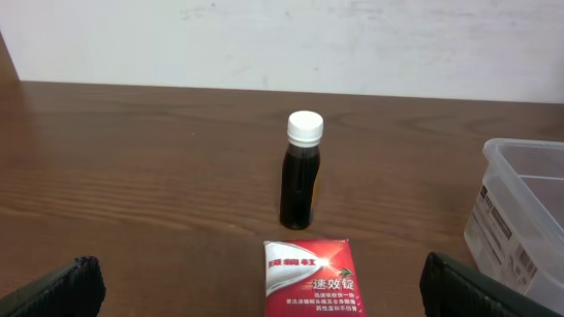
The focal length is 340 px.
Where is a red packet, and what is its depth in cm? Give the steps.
Pixel: (315, 305)
Opposite edges: (267, 289), (359, 288)
Apparent size = √((359 - 267)² + (289 - 288)²) = 92 px
Actual size ≈ 6.4 cm
Depth = focal length × actual size / apparent size = 340 × 6.4 / 92 = 23.7 cm
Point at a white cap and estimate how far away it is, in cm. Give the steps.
Pixel: (306, 121)
Opposite edges: (305, 111), (305, 147)
Apparent size = 147 - 111 = 36 px
Actual size ≈ 3.2 cm
Depth = focal length × actual size / apparent size = 340 × 3.2 / 36 = 30.2 cm
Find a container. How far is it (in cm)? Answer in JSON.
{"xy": [524, 229], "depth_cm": 22.8}
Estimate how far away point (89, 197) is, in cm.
37.5
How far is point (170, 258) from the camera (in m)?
0.304
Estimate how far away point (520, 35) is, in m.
0.506
